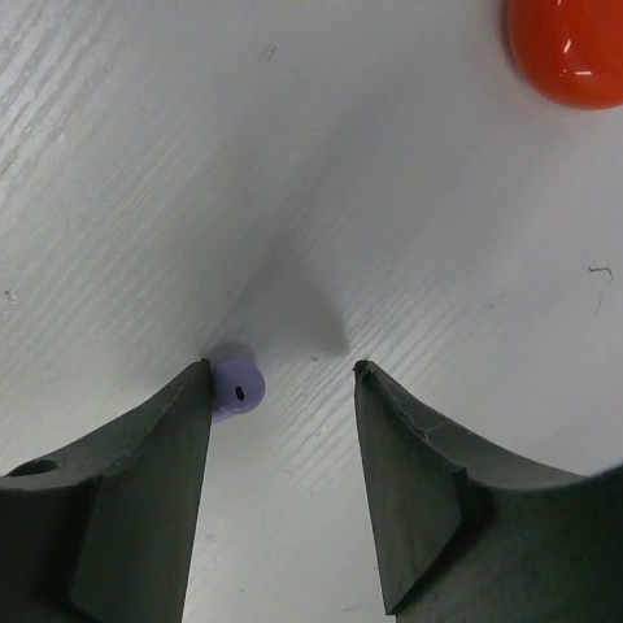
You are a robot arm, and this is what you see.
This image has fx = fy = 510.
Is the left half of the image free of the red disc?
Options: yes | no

yes

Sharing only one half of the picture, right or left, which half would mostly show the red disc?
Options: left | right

right

